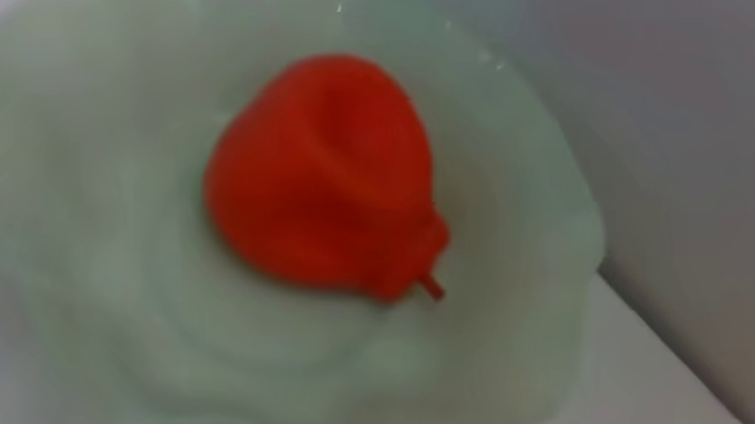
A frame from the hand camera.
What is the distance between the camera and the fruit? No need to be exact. Roughly 34 cm
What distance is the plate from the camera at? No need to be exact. Roughly 34 cm
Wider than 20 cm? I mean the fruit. No
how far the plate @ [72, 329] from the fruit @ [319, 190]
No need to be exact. Roughly 9 cm
